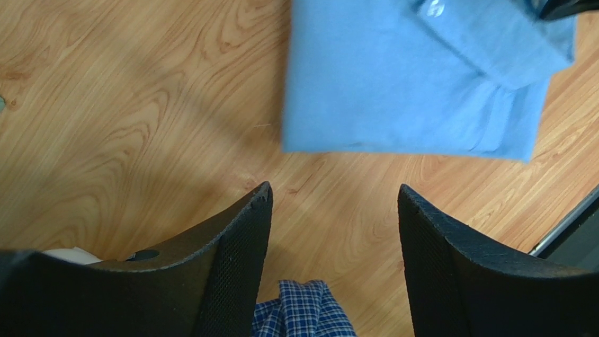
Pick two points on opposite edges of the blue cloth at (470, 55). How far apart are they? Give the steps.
Real span ≈ 21.3 cm
Edge pixels: (289, 48), (573, 59)
Span in pixels = sqrt((573 - 289)^2 + (59 - 48)^2) = 284 px
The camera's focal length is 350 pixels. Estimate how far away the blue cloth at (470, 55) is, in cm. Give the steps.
Distance = focal length * real span / span in pixels = 350 * 21.3 / 284 = 26.2 cm
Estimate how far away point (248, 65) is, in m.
0.254
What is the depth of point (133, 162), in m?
0.259
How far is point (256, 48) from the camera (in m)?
0.251
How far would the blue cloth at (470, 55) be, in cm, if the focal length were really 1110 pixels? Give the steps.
Distance = focal length * real span / span in pixels = 1110 * 21.3 / 284 = 83.2 cm
